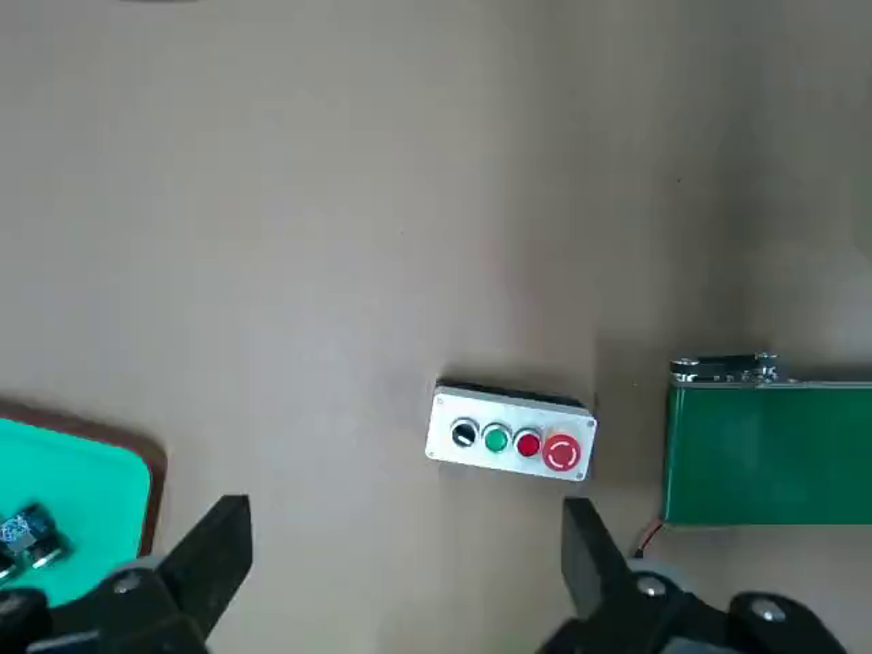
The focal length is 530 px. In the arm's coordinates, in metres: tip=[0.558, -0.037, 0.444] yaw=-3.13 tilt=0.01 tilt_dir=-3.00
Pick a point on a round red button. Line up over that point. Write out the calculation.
Round red button: at (562, 453)
Spot straight below the gripper: (434, 330)
Offset right in the image ~ 0.129 m
Offset up in the image ~ -0.114 m
Image right, in the arm's axes = (cos(yaw), sin(yaw)) = (cos(-3.13), sin(-3.13)) = (-1.000, -0.012)
Image up, in the arm's axes = (-sin(yaw), cos(yaw)) = (0.012, -1.000)
Move = offset right * image right + offset up * image up = 0.129 * (-1.000, -0.012) + (-0.114) * (0.012, -1.000) = (-0.130, 0.112) m
Target = tip + move = (0.558, -0.037) + (-0.130, 0.112) = (0.428, 0.075) m
Length of the move = sqrt((-0.130)**2 + 0.112**2) = 0.172 m
Lined up before the move (within 0.02 m)? 0.172 >= 0.02, so no
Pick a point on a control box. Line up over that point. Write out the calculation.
Control box: at (537, 435)
Spot straight below the gripper: (434, 330)
Offset right in the image ~ 0.106 m
Offset up in the image ~ -0.100 m
Image right, in the arm's axes = (cos(yaw), sin(yaw)) = (cos(-3.13), sin(-3.13)) = (-1.000, -0.012)
Image up, in the arm's axes = (-sin(yaw), cos(yaw)) = (0.012, -1.000)
Move = offset right * image right + offset up * image up = 0.106 * (-1.000, -0.012) + (-0.100) * (0.012, -1.000) = (-0.107, 0.099) m
Target = tip + move = (0.558, -0.037) + (-0.107, 0.099) = (0.451, 0.062) m
Length of the move = sqrt((-0.107)**2 + 0.099**2) = 0.146 m
Lined up before the move (within 0.02 m)? 0.146 >= 0.02, so no
